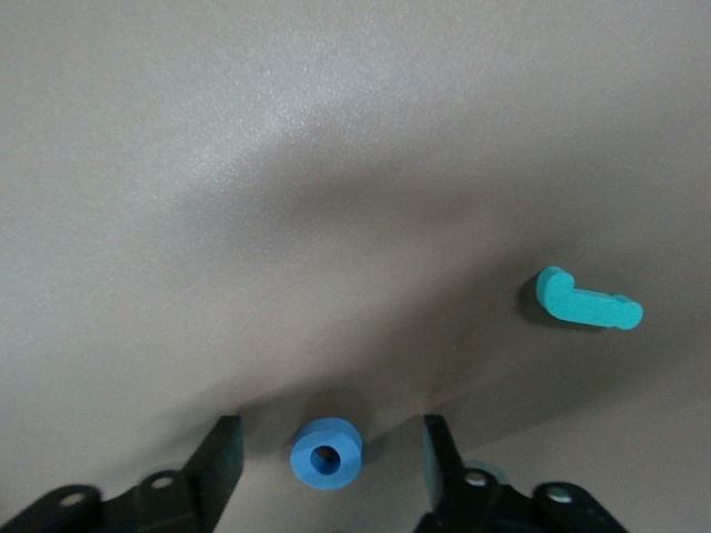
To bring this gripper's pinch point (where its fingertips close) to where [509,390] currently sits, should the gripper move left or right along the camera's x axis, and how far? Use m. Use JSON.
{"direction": "right", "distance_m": 0.062}

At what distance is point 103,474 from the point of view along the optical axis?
0.159 metres

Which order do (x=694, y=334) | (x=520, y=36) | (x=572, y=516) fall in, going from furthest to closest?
1. (x=694, y=334)
2. (x=520, y=36)
3. (x=572, y=516)

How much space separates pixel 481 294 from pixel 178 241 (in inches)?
3.92

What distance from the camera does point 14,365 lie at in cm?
14.9

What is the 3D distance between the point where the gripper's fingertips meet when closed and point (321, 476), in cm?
1.8

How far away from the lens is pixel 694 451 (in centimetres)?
15.3

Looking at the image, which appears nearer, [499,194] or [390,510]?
[499,194]

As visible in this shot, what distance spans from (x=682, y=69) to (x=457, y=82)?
65 millimetres

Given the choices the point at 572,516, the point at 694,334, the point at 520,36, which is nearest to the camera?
the point at 572,516

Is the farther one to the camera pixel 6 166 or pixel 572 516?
pixel 6 166

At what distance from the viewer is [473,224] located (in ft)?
0.443

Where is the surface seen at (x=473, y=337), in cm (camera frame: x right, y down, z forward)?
(3.8, 2.2, 14.4)

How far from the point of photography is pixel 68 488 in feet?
0.341

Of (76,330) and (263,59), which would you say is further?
(76,330)

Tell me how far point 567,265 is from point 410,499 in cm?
10.1

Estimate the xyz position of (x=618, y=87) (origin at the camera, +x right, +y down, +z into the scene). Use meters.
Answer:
(0.076, -0.054, 0.125)

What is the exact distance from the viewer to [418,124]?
12.8 centimetres

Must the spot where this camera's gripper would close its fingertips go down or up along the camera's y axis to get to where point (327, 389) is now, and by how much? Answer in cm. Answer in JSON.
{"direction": "up", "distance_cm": 2.1}

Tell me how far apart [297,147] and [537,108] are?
0.072m

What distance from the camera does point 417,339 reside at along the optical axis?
144 millimetres

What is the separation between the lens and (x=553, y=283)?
133 millimetres

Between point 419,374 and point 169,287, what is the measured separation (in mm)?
89

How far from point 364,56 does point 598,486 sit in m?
0.169

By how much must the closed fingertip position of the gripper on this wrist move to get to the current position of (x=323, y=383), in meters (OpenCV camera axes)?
(-0.002, -0.023, -0.015)

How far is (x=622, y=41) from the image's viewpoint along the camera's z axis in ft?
0.401

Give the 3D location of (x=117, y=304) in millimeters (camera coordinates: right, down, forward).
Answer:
(-81, 11, 143)
